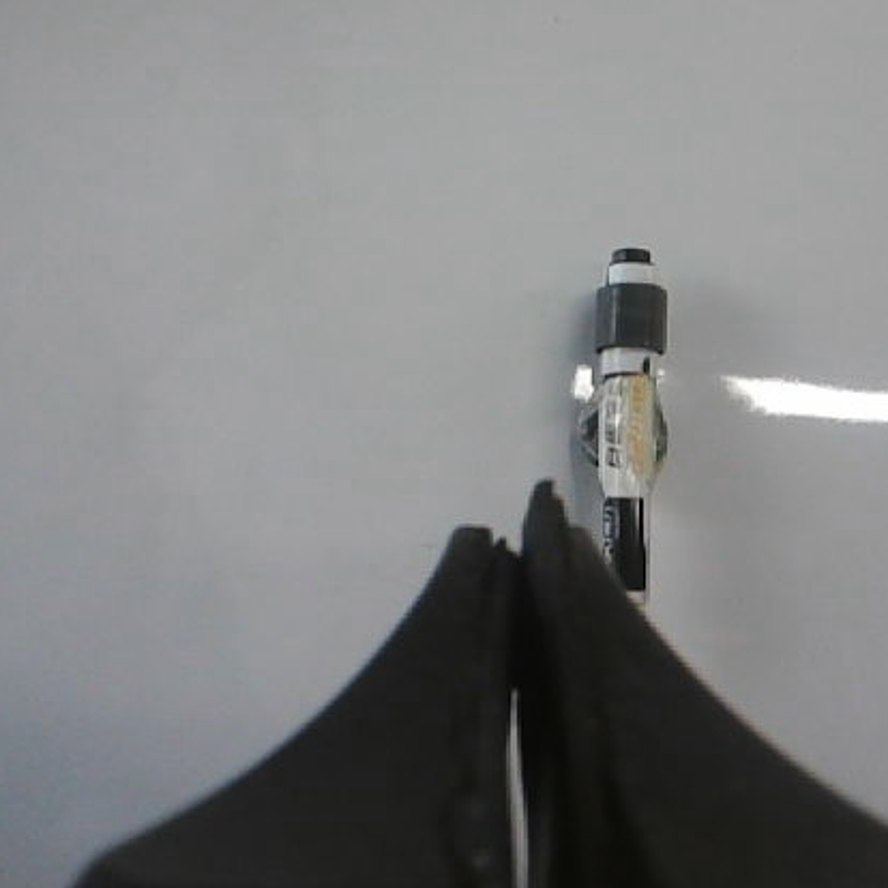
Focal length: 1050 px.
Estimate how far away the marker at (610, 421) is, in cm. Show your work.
Real size ~ 2.8 cm
Edge pixels: (580, 421), (666, 421)
Apparent size = 666 - 580 = 86 px
Depth = focal length * real size / apparent size = 1050 * 2.8 / 86 = 34.2 cm
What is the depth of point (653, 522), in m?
0.359
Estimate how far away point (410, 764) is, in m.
0.072
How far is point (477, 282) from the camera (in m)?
0.365
